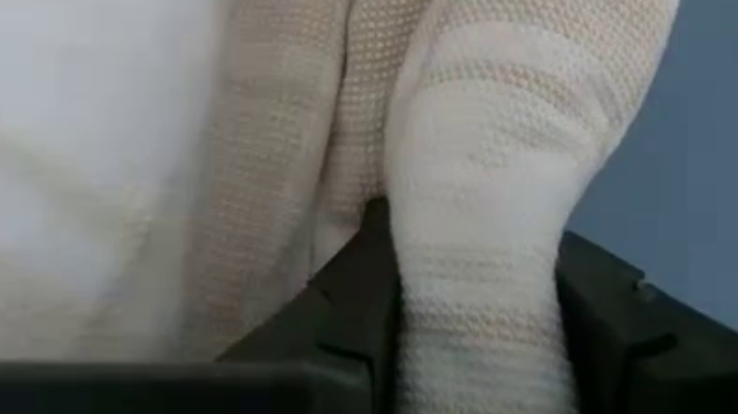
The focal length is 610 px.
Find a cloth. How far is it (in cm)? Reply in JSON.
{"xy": [440, 71], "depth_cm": 9.2}
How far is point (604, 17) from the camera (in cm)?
9.5
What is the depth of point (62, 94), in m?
0.10
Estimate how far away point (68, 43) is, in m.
0.11
